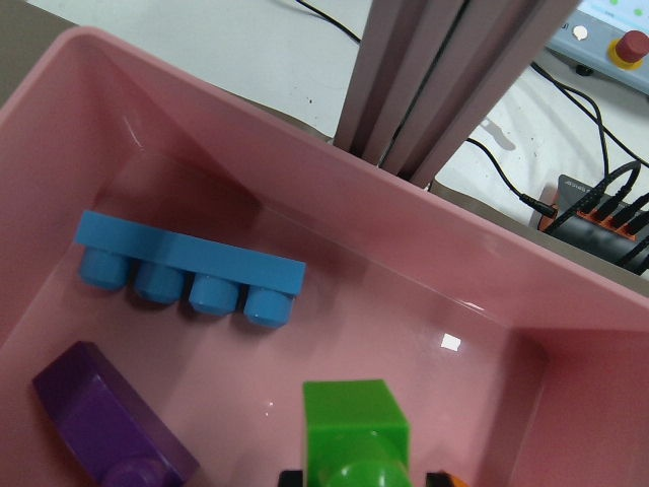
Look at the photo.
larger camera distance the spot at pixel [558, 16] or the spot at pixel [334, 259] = the spot at pixel [334, 259]
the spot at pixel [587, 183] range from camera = 18.3 inches
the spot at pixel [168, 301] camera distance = 10.9 inches
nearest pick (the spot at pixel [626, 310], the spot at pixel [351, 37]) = the spot at pixel [626, 310]
